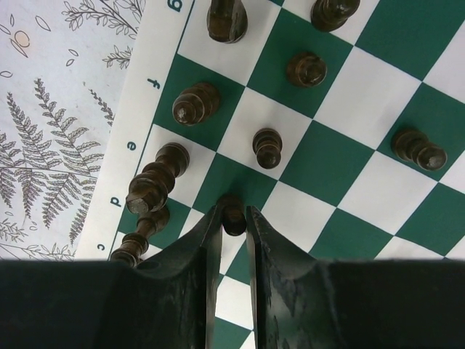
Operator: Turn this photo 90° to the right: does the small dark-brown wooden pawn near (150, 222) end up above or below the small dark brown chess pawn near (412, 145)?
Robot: above
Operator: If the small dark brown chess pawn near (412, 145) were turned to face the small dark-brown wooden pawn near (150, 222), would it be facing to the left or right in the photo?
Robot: left
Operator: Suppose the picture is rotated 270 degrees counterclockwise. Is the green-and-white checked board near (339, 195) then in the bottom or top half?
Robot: bottom
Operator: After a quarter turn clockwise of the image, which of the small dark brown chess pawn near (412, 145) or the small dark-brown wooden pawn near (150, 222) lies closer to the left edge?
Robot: the small dark-brown wooden pawn
